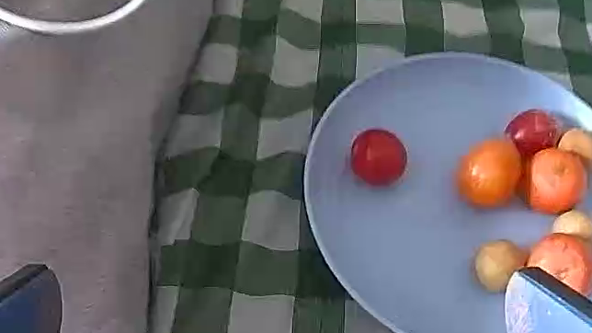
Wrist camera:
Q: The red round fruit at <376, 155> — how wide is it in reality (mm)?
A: 30 mm.
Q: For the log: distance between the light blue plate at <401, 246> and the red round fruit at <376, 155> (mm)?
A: 49 mm.
